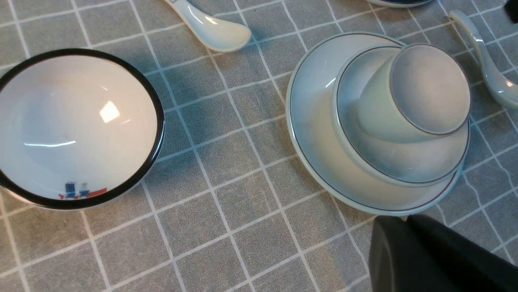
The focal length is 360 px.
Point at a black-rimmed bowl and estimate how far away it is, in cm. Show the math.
Location: (76, 125)
Edge pixels: (82, 48), (82, 208)
Apparent size = 208 - 48 = 160 px
Real size: about 11.2 cm
Distance from the camera = focal length * real size / apparent size = 360 * 11.2 / 160 = 25.2 cm
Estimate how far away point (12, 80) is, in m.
0.24
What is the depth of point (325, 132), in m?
0.33
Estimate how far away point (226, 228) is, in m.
0.30
